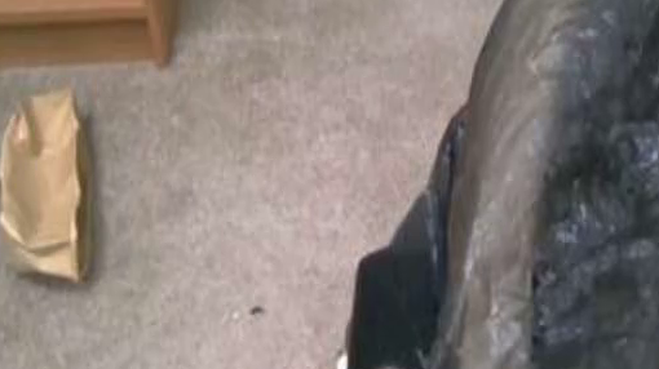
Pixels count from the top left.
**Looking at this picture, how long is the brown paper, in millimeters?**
194 mm

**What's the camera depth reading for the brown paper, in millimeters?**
673 mm

